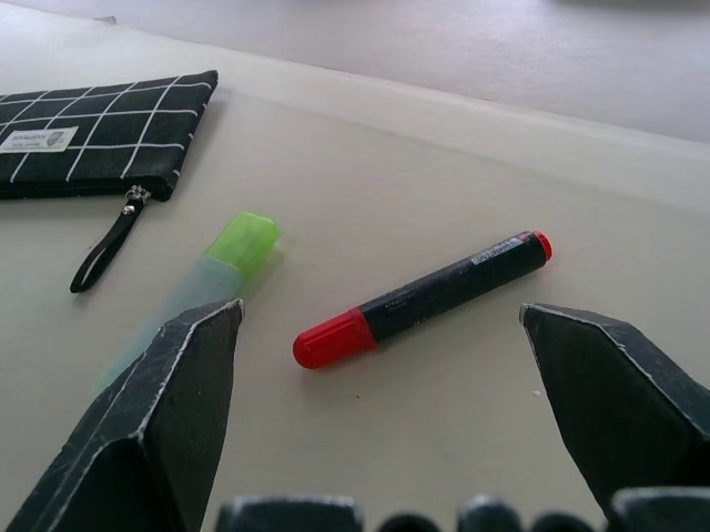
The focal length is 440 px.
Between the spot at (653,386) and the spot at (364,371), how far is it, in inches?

Roughly 4.8 inches in a straight line.

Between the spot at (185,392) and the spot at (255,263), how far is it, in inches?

Roughly 5.9 inches in a straight line.

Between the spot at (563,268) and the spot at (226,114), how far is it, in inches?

Roughly 9.3 inches in a straight line.

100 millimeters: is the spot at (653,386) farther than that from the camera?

no

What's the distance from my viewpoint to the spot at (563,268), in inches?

The camera is 7.5 inches from the spot at (563,268).

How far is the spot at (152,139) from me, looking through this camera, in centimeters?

28.0 centimeters or so.

